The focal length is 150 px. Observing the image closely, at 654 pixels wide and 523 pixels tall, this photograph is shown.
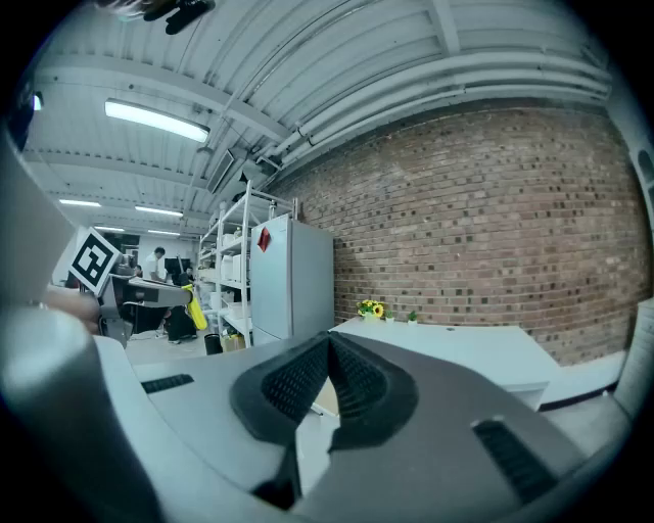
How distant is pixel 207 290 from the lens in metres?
2.217

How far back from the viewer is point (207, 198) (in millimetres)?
3103

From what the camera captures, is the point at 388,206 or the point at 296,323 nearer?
the point at 296,323

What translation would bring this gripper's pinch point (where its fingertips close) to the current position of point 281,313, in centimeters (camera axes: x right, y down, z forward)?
(-30.4, 28.6, 84.1)

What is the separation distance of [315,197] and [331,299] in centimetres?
110.4

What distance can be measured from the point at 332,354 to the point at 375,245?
46.65 inches

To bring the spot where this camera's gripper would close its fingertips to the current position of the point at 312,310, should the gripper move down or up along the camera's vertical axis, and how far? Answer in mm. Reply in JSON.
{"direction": "down", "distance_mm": 314}

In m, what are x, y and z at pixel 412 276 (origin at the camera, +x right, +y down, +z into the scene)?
(0.591, 0.113, 1.030)

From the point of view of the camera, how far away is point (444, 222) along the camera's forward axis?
0.902 meters

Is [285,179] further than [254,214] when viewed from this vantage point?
Yes

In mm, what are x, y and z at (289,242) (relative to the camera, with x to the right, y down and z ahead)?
(-257, -116, 976)

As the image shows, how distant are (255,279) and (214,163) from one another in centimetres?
237.5

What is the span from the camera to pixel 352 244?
1342mm

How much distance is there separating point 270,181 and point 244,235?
4.298 feet

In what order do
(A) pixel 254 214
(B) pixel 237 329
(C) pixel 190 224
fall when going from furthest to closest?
(C) pixel 190 224 > (A) pixel 254 214 > (B) pixel 237 329

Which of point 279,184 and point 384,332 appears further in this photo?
point 279,184

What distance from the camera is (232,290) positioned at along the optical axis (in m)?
2.050

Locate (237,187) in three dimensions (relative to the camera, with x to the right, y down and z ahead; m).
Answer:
(-1.634, -1.301, 2.368)

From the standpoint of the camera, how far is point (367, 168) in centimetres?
126.7

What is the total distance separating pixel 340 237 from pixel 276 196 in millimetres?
1376

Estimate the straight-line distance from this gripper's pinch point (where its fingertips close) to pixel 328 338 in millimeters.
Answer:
9

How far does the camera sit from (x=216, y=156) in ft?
6.016

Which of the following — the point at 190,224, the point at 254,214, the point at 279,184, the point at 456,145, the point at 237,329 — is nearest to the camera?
the point at 456,145

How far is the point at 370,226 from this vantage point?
1243 mm

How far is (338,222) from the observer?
4.715 ft

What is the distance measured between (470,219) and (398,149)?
81.0 centimetres

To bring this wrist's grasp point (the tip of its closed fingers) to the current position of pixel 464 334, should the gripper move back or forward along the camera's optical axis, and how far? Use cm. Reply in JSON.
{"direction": "forward", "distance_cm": 57.2}
